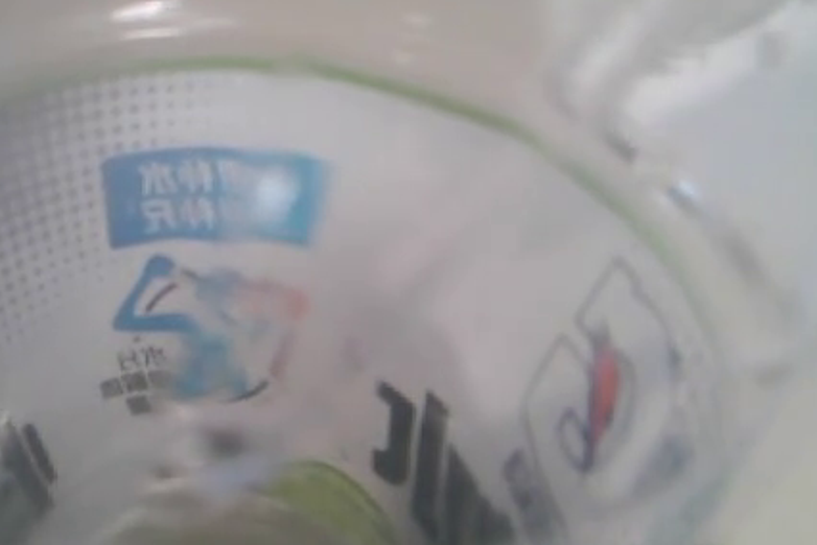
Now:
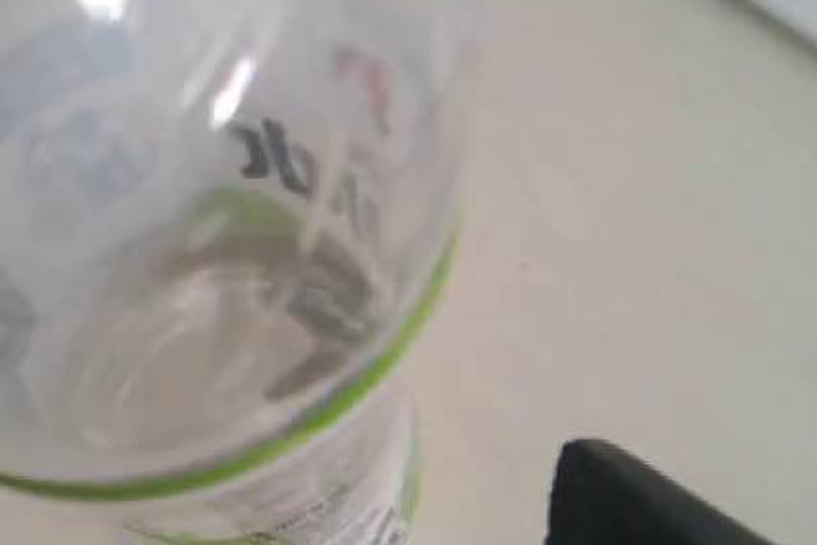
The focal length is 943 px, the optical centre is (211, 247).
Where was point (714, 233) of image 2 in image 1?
out of view
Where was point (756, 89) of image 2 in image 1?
out of view
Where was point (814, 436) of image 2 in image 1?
out of view
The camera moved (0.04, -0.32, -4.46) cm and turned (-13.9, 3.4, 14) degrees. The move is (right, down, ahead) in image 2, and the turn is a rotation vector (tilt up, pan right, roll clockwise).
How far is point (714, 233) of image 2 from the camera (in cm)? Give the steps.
Match in image 1: out of view, so can't triangulate
Estimated depth ≈ 25.2 cm
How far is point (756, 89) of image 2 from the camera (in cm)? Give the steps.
Match in image 1: out of view, so can't triangulate
Estimated depth ≈ 27.0 cm
